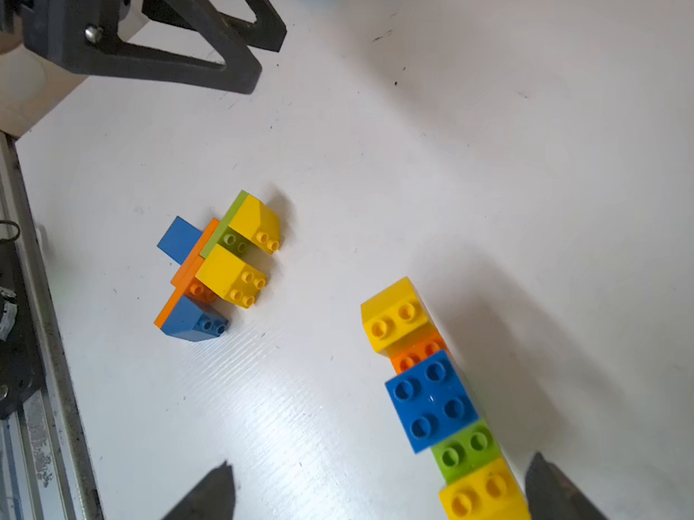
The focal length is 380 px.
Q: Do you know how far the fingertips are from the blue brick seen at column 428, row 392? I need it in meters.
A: 0.079
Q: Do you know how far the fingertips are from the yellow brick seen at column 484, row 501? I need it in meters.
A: 0.089
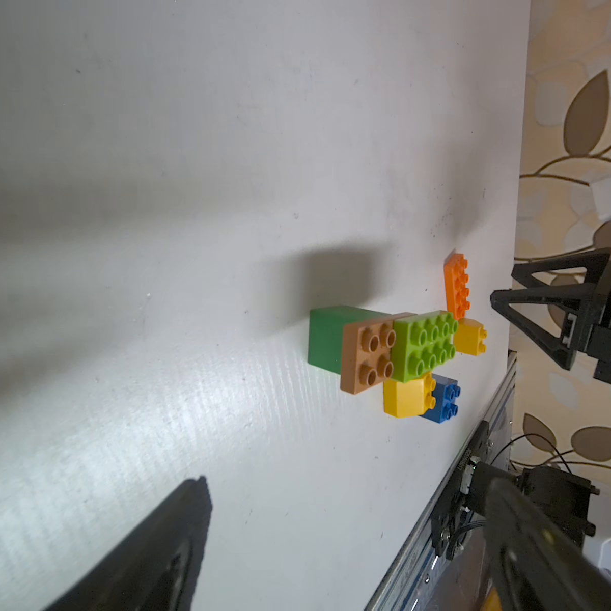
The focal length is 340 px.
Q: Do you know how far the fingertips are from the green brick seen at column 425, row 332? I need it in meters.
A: 0.106
